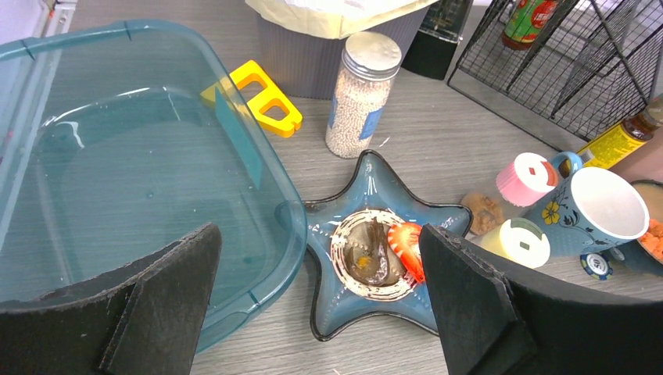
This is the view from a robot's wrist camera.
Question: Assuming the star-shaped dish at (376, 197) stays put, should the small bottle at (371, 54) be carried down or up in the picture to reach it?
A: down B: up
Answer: A

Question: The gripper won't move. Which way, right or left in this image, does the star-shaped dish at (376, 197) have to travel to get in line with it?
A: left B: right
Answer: A

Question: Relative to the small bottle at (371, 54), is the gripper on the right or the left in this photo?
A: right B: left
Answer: B

